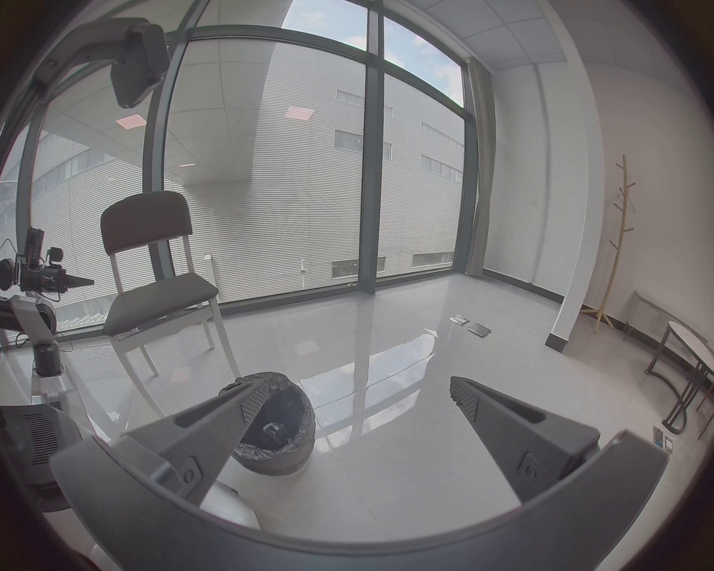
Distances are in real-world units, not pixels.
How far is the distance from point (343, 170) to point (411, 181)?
2.352ft

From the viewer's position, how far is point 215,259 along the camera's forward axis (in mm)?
1092

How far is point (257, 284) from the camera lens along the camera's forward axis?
4.239 ft

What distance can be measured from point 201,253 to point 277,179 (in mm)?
702

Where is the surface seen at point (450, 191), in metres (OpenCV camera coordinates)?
(1.115, -1.118, 2.007)

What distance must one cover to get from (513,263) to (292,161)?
8.569 ft

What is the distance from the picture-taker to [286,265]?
4.475ft

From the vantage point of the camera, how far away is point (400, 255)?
1.882 metres

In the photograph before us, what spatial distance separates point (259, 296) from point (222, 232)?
0.514 meters

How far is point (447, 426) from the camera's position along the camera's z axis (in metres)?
0.548

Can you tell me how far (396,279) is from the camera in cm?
186.3

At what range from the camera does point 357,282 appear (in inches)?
67.28

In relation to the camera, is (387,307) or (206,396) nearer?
(206,396)

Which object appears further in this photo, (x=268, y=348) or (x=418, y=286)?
(x=418, y=286)

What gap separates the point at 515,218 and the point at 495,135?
1.085m

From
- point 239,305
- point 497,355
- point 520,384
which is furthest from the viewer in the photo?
point 239,305

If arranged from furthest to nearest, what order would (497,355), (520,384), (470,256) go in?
(470,256) > (497,355) > (520,384)

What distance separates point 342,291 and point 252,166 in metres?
1.139

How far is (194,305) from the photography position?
0.490 m

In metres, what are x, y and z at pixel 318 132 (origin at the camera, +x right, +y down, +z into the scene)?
(-0.280, -1.118, 1.157)

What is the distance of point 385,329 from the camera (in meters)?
1.140

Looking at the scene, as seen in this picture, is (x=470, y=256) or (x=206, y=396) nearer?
(x=206, y=396)

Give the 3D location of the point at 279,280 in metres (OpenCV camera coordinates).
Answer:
(-0.576, -0.041, 1.371)
